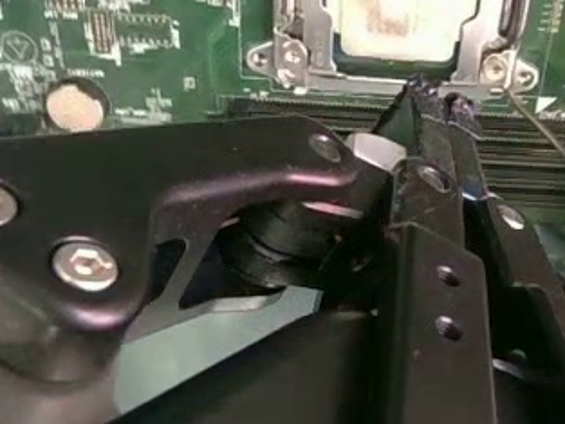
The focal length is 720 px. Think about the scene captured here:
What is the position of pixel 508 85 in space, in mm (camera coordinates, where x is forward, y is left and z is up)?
(242, -79, 44)

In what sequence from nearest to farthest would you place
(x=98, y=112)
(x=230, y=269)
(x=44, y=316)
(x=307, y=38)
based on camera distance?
(x=44, y=316) → (x=230, y=269) → (x=307, y=38) → (x=98, y=112)

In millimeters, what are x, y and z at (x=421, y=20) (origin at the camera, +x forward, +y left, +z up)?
(228, -45, 62)

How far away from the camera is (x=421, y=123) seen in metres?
0.144

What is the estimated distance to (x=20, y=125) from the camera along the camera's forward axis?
27.8 centimetres

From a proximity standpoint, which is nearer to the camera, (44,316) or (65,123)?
(44,316)

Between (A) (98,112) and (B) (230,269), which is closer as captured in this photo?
(B) (230,269)

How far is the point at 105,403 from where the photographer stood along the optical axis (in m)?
0.073

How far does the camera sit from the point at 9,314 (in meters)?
0.069

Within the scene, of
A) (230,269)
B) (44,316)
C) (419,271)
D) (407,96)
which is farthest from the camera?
(407,96)

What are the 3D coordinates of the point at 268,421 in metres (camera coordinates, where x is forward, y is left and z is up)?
(0.069, 0.001, -0.020)

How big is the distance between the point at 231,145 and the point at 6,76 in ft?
0.642

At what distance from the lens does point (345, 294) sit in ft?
0.354

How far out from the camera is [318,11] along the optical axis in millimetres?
231

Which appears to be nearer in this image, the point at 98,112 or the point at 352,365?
the point at 352,365

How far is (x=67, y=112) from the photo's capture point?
26.8 centimetres

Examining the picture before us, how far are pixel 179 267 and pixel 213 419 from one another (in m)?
0.031

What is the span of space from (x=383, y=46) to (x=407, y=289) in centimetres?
16.4

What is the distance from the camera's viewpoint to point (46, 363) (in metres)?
0.070

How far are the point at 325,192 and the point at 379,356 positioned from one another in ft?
0.112

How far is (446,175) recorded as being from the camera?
12.2cm

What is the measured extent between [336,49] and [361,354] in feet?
0.571
